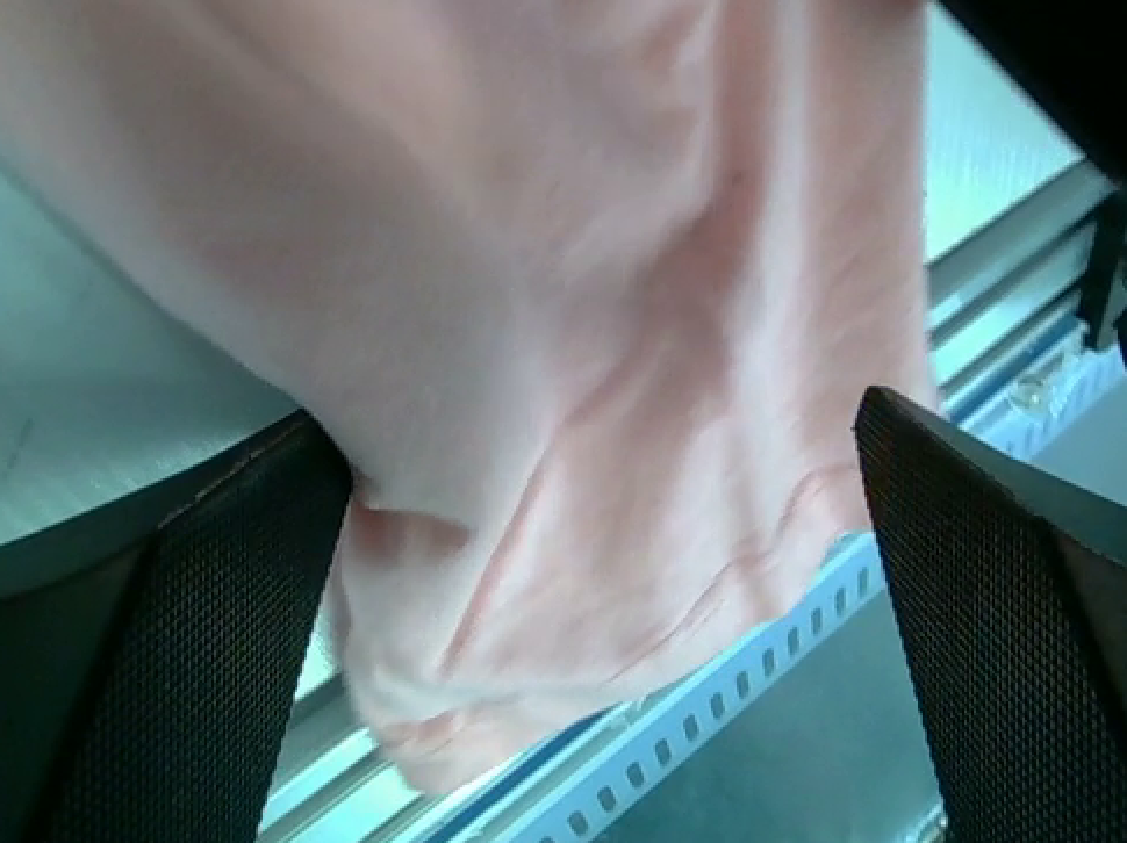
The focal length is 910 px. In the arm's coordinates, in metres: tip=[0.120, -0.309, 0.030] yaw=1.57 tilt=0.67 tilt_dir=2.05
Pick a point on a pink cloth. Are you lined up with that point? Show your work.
Pink cloth: pixel (440, 59)
Going straight down, the gripper lands at: (544, 357)
Offset right in the picture: about -0.011 m
Offset up in the picture: about 0.055 m
Picture right, in the arm's axes = (cos(yaw), sin(yaw)) = (cos(1.57), sin(1.57)) = (0.001, 1.000)
Picture up, in the arm's axes = (-sin(yaw), cos(yaw)) = (-1.000, 0.001)
Move = offset right * picture right + offset up * picture up = -0.011 * (0.001, 1.000) + 0.055 * (-1.000, 0.001) = (-0.055, -0.011) m
New position = tip + move = (0.120, -0.309) + (-0.055, -0.011) = (0.065, -0.320) m
Length of the move = sqrt((-0.055)^2 + (-0.011)^2) = 0.056 m
Lined up (within 0.02 m)? 0.056 >= 0.02, so no
